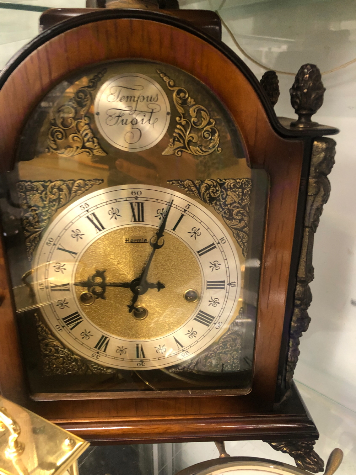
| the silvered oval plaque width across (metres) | 0.050 |
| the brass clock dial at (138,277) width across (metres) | 0.145 |
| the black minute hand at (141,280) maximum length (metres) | 0.084 |
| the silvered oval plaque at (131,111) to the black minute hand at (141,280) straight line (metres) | 0.115 |
